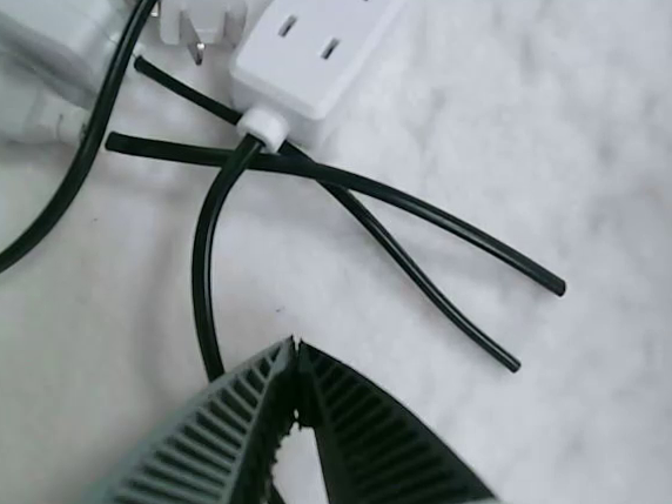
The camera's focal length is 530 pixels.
Prompt: Estimate depth: the point at column 553, row 232. Measure in millimetres. Answer in a sentence.
Response: The point at column 553, row 232 is at a depth of 147 millimetres.

Prompt: For this image, determine the depth of the point at column 600, row 230. Measure in millimetres. Answer in a sentence.
Response: The depth at the point at column 600, row 230 is 147 millimetres.

Prompt: From the viewpoint of this shot, is the point at column 201, row 302 under 90 millimetres away?
Response: no

Prompt: Which lies at a shorter distance from the camera: the point at column 592, row 114 or the point at column 290, row 66? Answer in a sentence.
Response: When the point at column 592, row 114 and the point at column 290, row 66 are compared by distance to the camera, the closer is the point at column 290, row 66.

Prompt: distance from camera to the point at column 329, row 249 in millimetres? Answer in a sentence.
Response: The camera sees the point at column 329, row 249 at a depth of 147 millimetres.

Prompt: What's the depth of the point at column 34, row 25 in this frame in millimetres? Answer in a sentence.
Response: From the viewpoint of this photo, the point at column 34, row 25 is 127 millimetres away.

